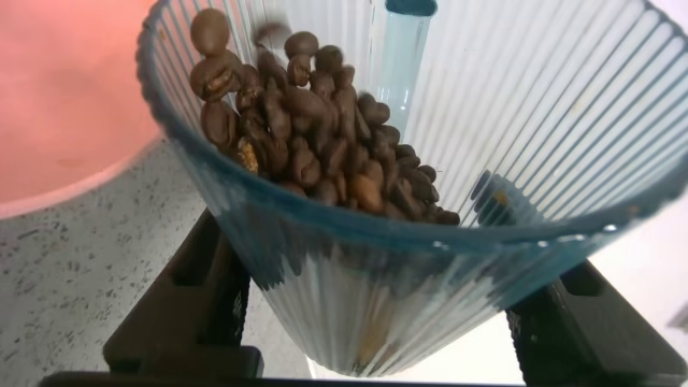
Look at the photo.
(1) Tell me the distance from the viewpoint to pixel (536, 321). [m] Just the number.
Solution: 0.083
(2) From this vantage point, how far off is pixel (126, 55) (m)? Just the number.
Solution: 0.108
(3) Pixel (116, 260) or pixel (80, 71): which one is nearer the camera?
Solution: pixel (80, 71)
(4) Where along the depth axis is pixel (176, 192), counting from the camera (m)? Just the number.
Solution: 0.214
